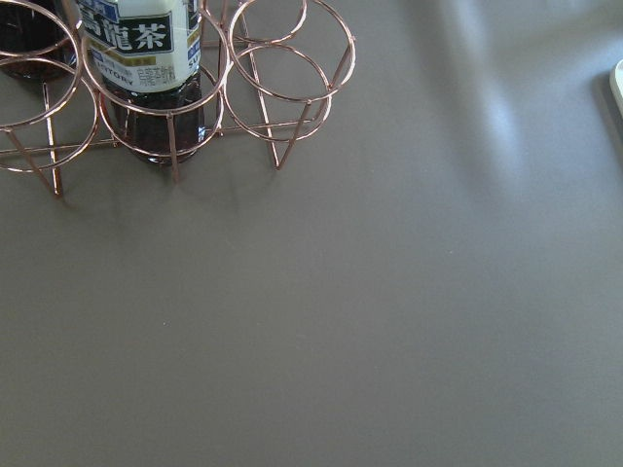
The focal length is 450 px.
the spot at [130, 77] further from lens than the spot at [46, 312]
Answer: No.
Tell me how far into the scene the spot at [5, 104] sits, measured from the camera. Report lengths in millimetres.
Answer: Approximately 359 mm.
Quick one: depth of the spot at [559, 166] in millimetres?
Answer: Approximately 486 mm.
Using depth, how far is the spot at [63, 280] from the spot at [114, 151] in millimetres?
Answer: Approximately 111 mm.
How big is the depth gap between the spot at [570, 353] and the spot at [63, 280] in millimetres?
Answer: Approximately 94 mm.
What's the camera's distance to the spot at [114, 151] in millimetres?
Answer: Approximately 371 mm.
